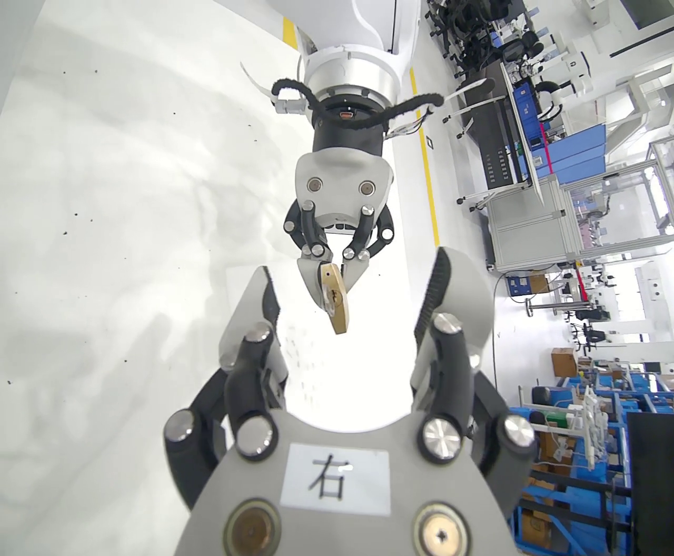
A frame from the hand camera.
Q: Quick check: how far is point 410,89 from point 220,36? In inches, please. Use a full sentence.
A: Going straight from point 410,89 to point 220,36 covers 107.6 in.
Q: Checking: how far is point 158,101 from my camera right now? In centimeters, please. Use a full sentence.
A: Point 158,101 sits 28.6 cm from the camera.
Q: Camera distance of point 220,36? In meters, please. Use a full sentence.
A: Point 220,36 sits 0.353 m from the camera.
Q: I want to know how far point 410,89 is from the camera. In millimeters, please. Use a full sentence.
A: The range from the camera to point 410,89 is 2493 mm.
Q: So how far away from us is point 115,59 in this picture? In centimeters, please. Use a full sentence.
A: From where the picture was taken, point 115,59 is about 26.0 cm away.
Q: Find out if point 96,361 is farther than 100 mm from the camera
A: yes
